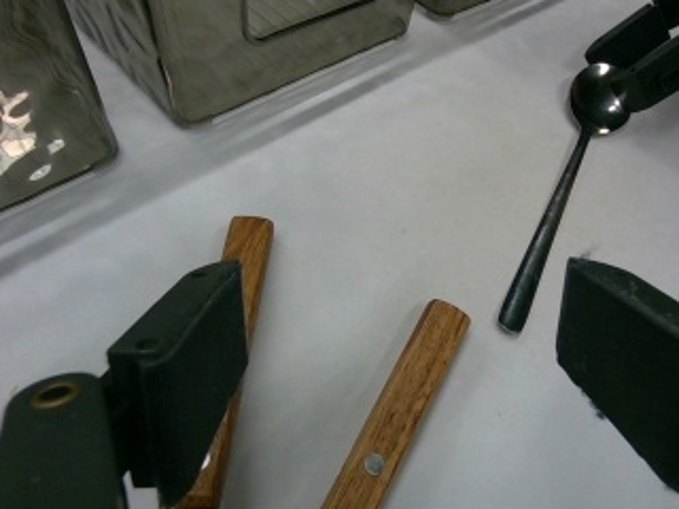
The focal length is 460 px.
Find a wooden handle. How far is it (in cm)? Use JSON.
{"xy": [421, 367], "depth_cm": 14.9}
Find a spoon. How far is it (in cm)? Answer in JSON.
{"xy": [599, 113], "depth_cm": 24.0}
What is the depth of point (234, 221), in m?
0.170
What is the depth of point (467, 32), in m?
0.284
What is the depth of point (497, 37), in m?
0.286
